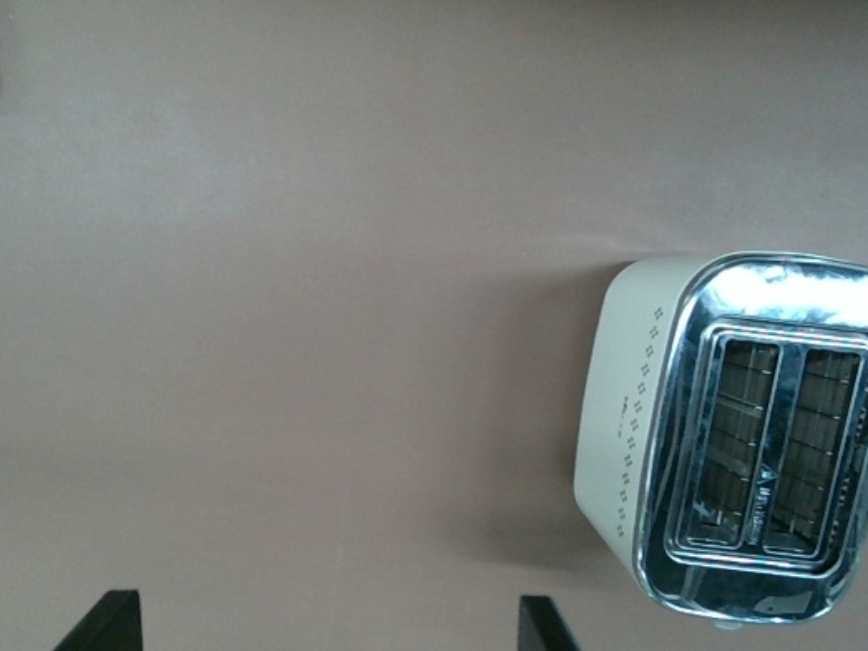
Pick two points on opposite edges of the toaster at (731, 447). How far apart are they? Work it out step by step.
Physical size ≈ 24.7 cm
Edges: (698, 613), (770, 253)
Apparent size = √((770 - 698)² + (613 - 253)²) = 367 px
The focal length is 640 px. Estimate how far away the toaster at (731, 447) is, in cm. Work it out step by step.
Depth = focal length · physical size / apparent size = 640 · 24.7 / 367 = 43.1 cm
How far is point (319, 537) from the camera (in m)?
0.63
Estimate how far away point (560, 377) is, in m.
0.59
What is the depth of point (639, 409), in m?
0.45
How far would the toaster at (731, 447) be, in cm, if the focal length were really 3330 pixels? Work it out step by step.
Depth = focal length · physical size / apparent size = 3330 · 24.7 / 367 = 224.1 cm
